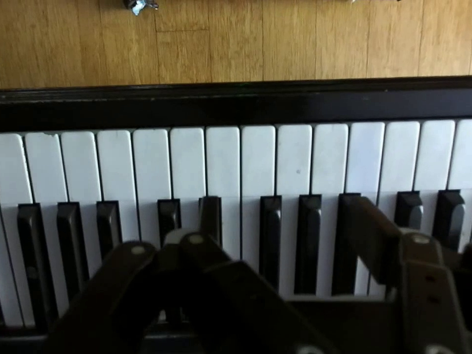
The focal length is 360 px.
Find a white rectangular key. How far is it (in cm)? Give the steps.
Location: (221, 136)
Opposite edges: (208, 193), (240, 193)
Apparent size = 240 − 208 = 32 px
Actual size ≈ 2.2 cm
Distance from the camera = focal length × actual size / apparent size = 360 × 2.2 / 32 = 24.8 cm
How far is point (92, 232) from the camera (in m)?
0.251
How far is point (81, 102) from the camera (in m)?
0.246
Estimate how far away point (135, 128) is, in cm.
24.9
